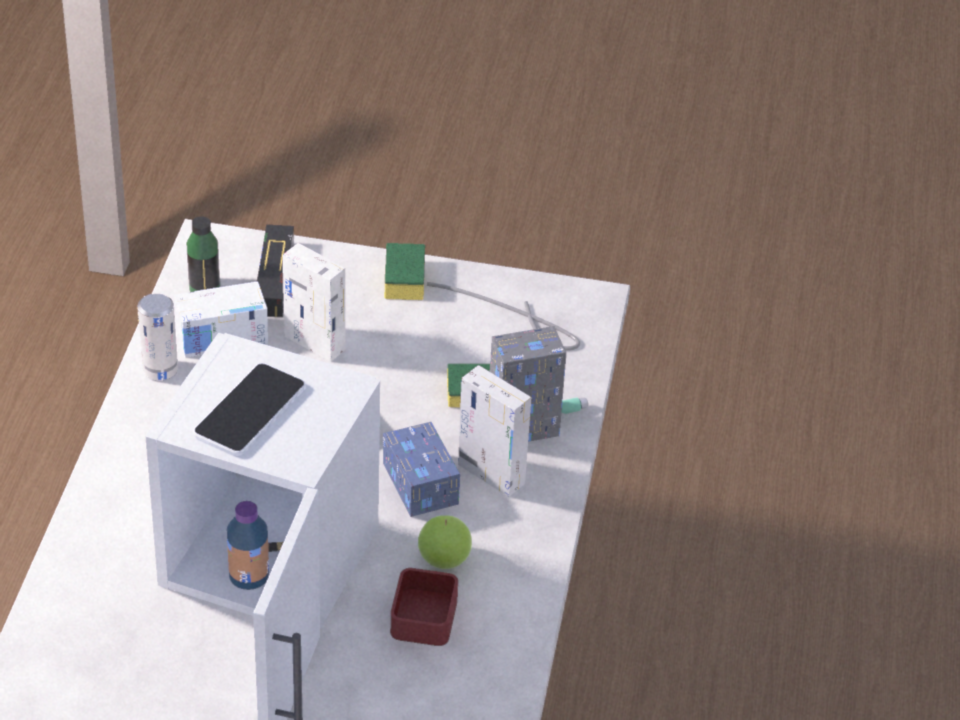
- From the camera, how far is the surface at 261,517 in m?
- 3.25 m
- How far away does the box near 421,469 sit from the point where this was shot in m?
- 3.27 m
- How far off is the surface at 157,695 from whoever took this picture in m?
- 3.03 m
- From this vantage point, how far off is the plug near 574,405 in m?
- 3.44 m
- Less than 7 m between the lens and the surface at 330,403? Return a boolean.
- true
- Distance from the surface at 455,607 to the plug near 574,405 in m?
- 0.43 m
